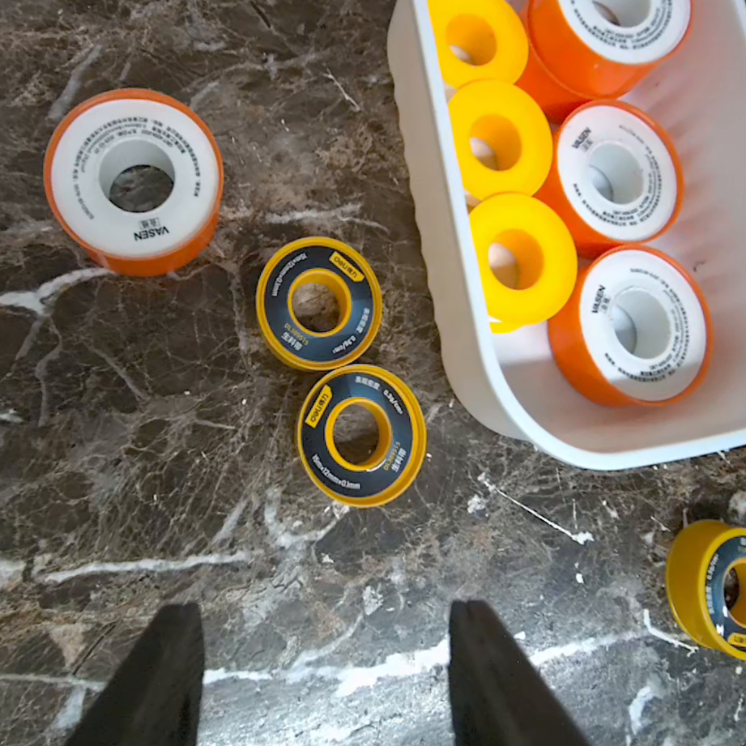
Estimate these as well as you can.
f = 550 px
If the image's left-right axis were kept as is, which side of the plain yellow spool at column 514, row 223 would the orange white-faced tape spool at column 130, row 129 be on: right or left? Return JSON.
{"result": "left"}
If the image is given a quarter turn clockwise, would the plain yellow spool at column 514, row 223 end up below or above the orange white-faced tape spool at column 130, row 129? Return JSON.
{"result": "below"}
